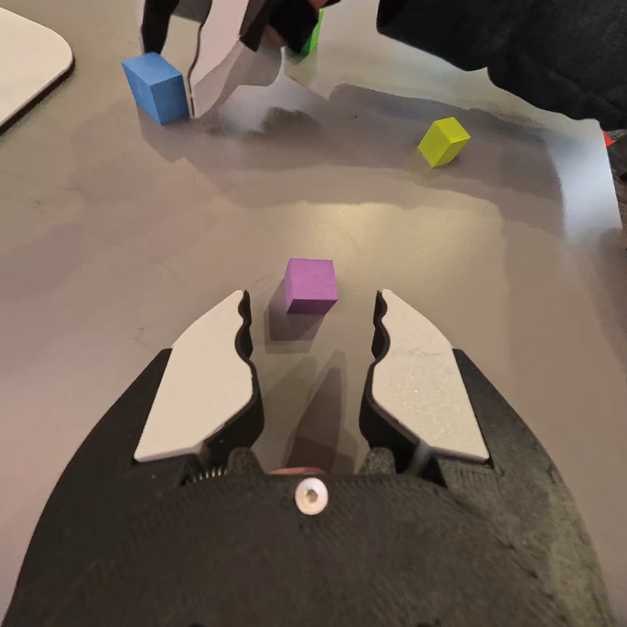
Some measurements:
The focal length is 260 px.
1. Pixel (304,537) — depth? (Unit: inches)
About 1.7 inches.
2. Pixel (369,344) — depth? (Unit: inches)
About 6.7 inches.
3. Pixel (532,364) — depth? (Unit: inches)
About 7.7 inches.
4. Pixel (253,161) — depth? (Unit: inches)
About 7.7 inches.
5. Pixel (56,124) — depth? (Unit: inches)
About 6.6 inches.
